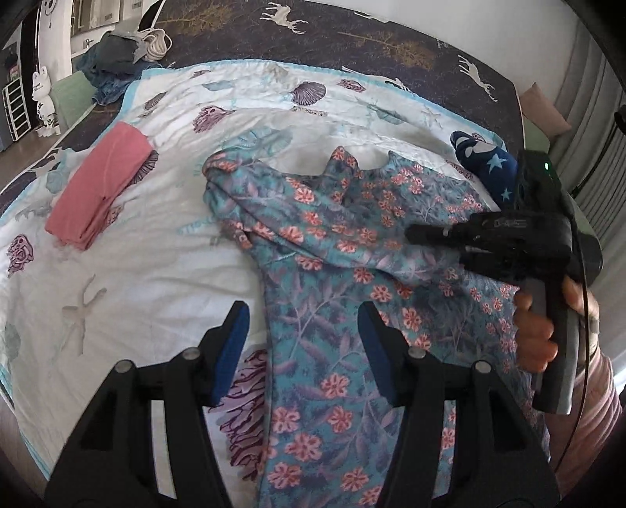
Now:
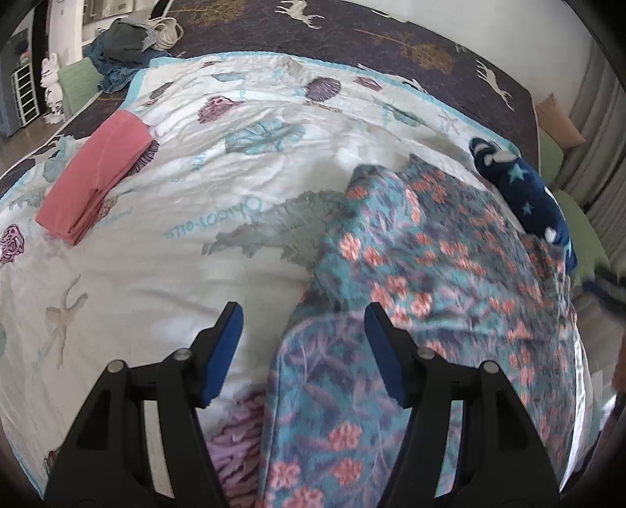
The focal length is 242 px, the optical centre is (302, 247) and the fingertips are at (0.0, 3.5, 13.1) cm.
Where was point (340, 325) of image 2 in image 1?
[327, 292]
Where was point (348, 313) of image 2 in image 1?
[333, 283]
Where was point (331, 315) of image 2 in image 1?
[319, 281]
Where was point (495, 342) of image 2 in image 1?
[471, 311]
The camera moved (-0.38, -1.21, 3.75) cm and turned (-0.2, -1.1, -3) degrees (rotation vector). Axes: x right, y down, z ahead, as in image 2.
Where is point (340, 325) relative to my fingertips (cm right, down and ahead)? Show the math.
Match in image 1: (327, 292)
Lens distortion: too large to triangulate
Depth by eye: about 13.8 cm
Right of the camera: about 2.2 cm
Down from the camera: about 4.7 cm
Offset = (right, down, depth) - fingertips = (2.2, 4.7, 13.8) - (0.0, 3.5, 13.1) = (2.2, 1.2, 0.7) cm
Between the fingers? maybe
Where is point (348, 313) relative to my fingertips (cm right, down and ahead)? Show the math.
Match in image 1: (333, 283)
Lens distortion: small
With the camera's turn undone = (333, 283) rotated by (0.2, 1.1, 3) degrees = (336, 284)
Disparity in y = 284 - 313 = -29 px
Pixels from centre = 284 - 247 = 37 px
Depth = (focal length * move down - pixels from centre * move ahead) / disparity = (242 * (-1.21) - 37 * 3.75) / (-29) = (-292.82 - 138.75) / (-29) = -431.57 / (-29) = 14.9 cm
Right of the camera: about 2.9 cm
Down from the camera: about 4.3 cm
Offset = (right, down, depth) - fingertips = (2.9, 4.3, 14.9) - (0.0, 3.5, 13.1) = (2.9, 0.8, 1.8) cm
Between the fingers? no
